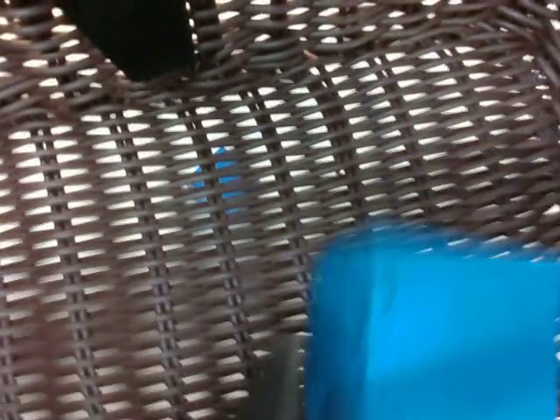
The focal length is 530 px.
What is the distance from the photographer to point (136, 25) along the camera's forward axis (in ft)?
0.496

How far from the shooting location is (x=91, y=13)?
14.3 centimetres

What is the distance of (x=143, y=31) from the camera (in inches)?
6.06
